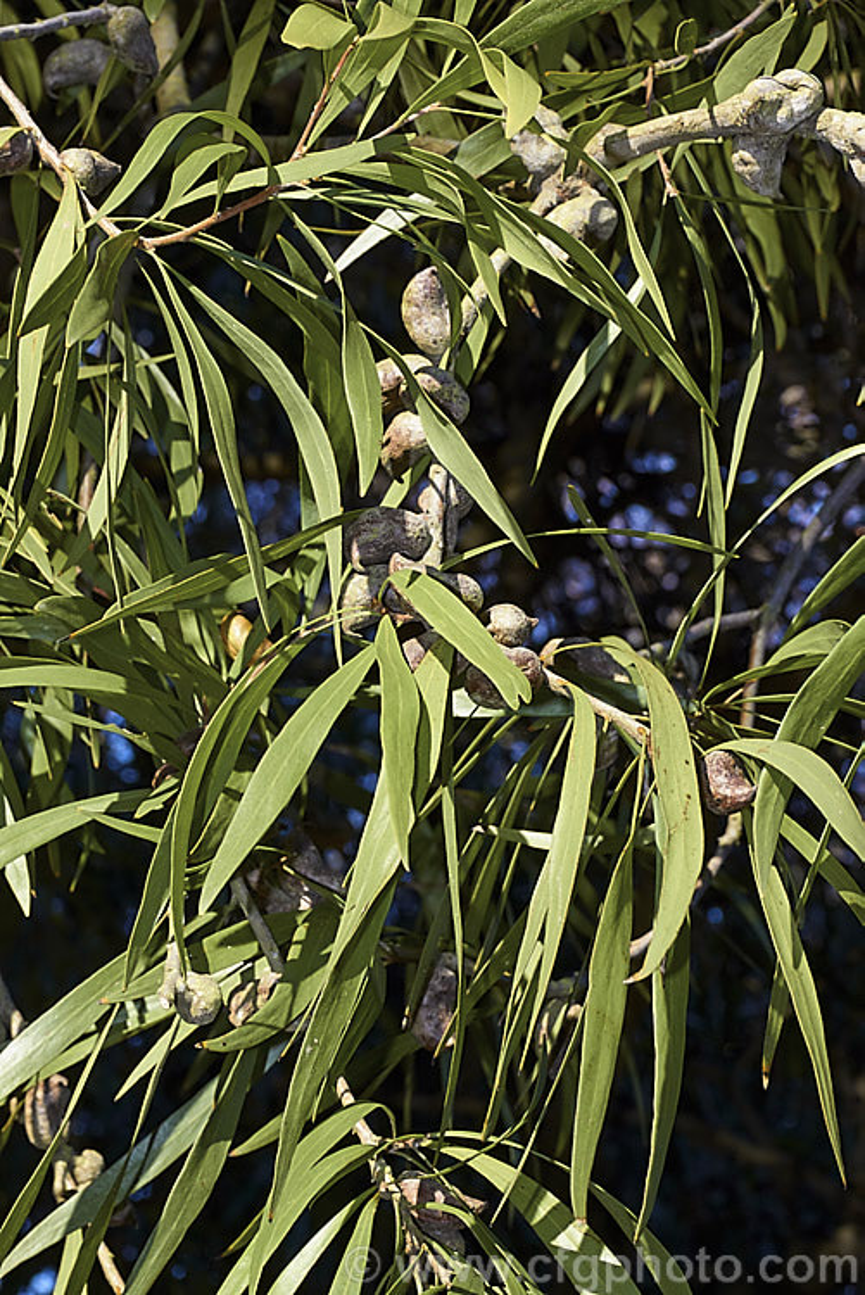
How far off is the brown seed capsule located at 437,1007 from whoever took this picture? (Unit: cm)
59.3 centimeters.
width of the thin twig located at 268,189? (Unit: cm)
0.3 centimeters.
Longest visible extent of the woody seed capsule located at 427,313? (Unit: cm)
2.6 centimeters.
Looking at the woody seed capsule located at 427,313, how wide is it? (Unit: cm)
1.4 centimeters.
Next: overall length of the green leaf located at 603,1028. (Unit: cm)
9.4 centimeters.
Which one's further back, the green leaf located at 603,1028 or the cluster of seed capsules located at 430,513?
The cluster of seed capsules.
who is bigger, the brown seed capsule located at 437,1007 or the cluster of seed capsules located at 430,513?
The cluster of seed capsules.
